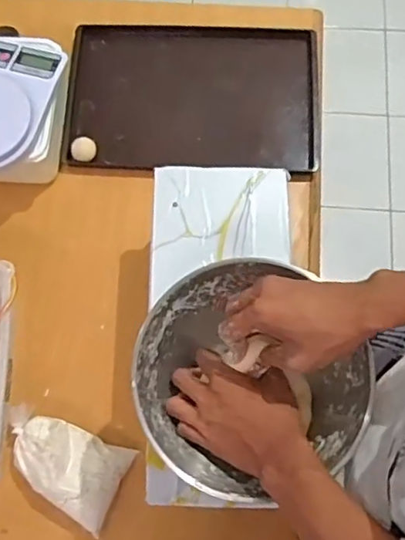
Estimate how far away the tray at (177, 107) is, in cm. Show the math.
Endpoints: (68, 96), (319, 99)
Physical span ≈ 37.3 cm
Span in the image = sqrt((319 - 68)^2 + (99 - 96)^2) = 251 px
Focal length ≈ 580 px
Distance = focal length * physical span / span in the image = 580 * 37.3 / 251 = 86.2 cm
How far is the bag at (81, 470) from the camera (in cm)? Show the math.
Endpoints: (8, 410), (129, 467)
Physical span ≈ 15.9 cm
Span in the image = sqrt((129 - 8)^2 + (467 - 410)^2) = 134 px
Distance = focal length * physical span / span in the image = 580 * 15.9 / 134 = 68.8 cm
